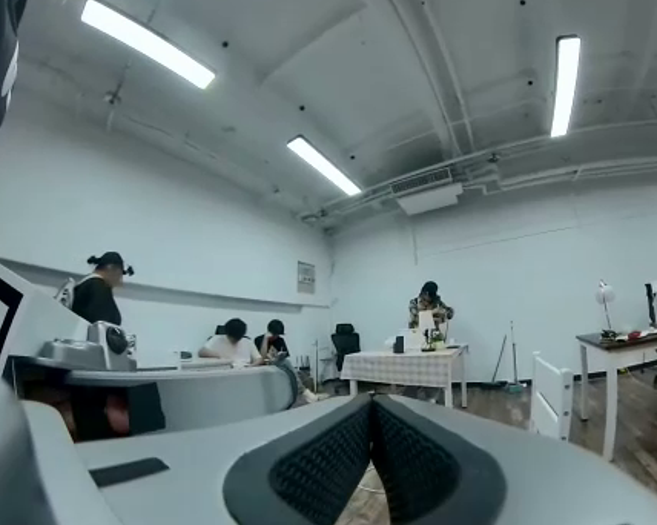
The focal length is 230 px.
Q: Could you estimate how far the spot at pixel (507, 393) is from the camera?
A) 3 feet
B) 4 feet
C) 7 feet
A: C
Q: If I'm looking through this camera, how far away is the spot at pixel (442, 264)?
A) 6 feet
B) 21 feet
C) 41 feet
D) 11 feet
A: D
Q: What's the z-distance of the spot at pixel (504, 359) from the camera?
A) 8 feet
B) 1 foot
C) 2 feet
D) 4 feet
A: A
Q: Could you check if the spot at pixel (550, 297) is closer to the camera than 4.8 feet?
A) No
B) Yes
A: A
Q: Find the depth of the spot at pixel (539, 148).
A) 7 feet
B) 14 feet
C) 25 feet
A: A
Q: Find the distance between the spot at pixel (375, 158) and the camera.
A) 6 feet
B) 11 feet
A: B
